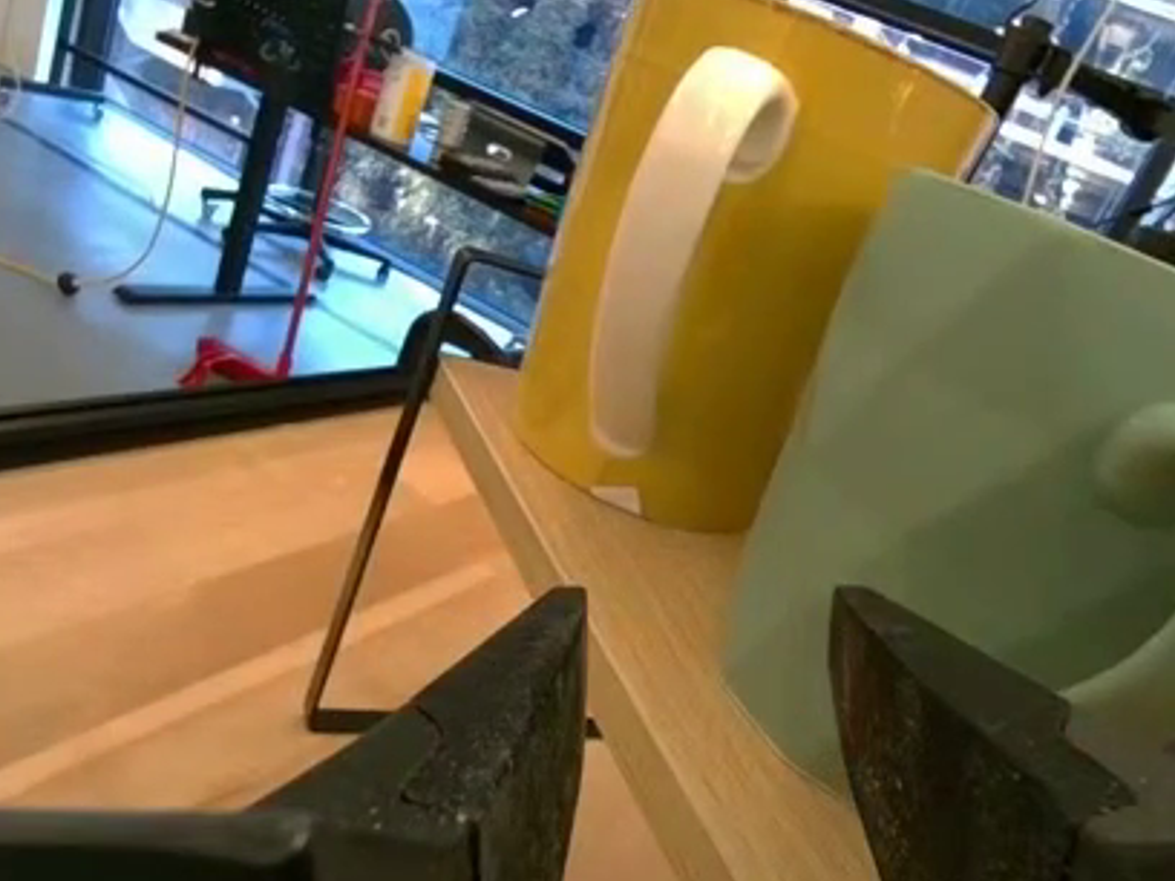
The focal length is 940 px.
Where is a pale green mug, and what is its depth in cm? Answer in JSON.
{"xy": [1043, 508], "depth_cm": 13.3}
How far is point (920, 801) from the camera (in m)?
0.08
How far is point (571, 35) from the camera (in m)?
3.48
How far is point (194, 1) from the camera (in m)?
2.60
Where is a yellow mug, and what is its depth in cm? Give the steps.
Position in the image: (741, 249)
Opposite edges: (610, 489), (828, 22)
Apparent size = √((828 - 610)² + (489 - 22)²) = 515 px
Real size ≈ 11.5 cm
Depth = focal length × real size / apparent size = 940 × 11.5 / 515 = 21.0 cm
